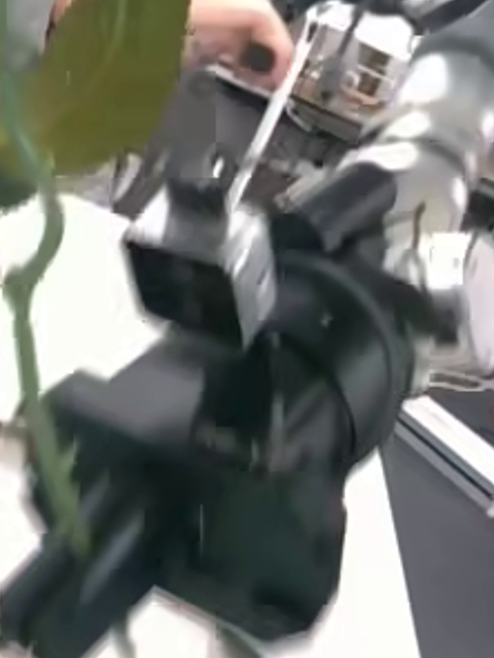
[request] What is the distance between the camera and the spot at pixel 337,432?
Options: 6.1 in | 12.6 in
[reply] 12.6 in
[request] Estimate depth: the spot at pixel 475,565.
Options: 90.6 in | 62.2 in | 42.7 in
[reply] 90.6 in
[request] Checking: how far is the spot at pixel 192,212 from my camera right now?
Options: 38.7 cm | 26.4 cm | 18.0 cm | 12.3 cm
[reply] 26.4 cm
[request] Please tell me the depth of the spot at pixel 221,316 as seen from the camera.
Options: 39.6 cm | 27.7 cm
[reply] 27.7 cm
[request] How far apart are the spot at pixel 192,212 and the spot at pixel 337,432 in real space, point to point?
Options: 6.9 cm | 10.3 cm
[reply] 10.3 cm
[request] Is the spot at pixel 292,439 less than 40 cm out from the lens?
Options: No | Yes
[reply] Yes
